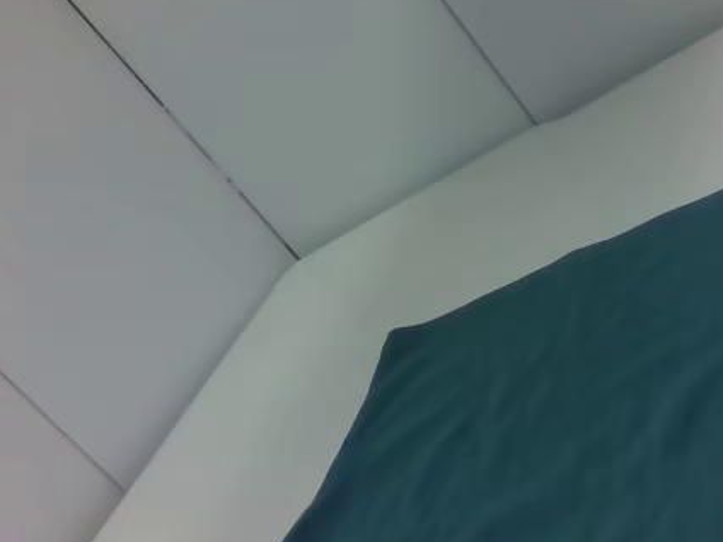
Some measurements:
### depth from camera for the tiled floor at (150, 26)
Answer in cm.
115.7

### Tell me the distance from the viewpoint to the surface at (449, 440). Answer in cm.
64.4

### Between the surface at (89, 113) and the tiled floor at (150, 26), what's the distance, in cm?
11.9

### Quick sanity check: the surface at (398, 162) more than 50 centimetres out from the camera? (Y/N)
Y

